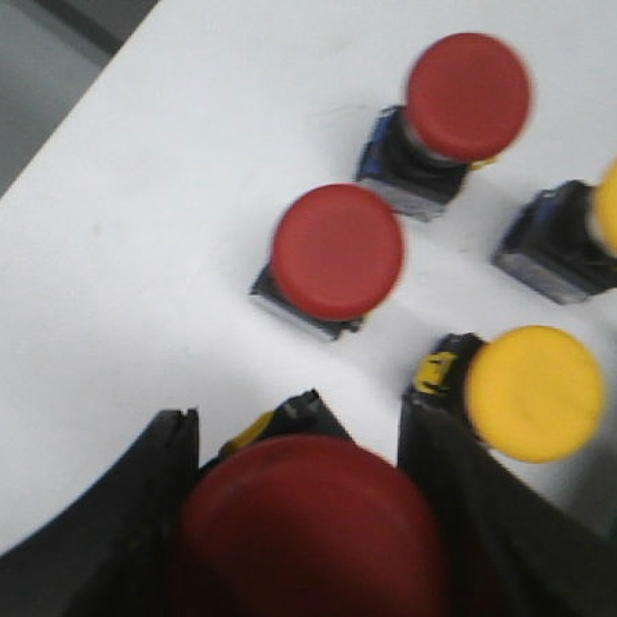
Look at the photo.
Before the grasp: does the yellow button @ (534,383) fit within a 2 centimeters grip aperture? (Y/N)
N
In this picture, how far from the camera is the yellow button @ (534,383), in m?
0.187 meters
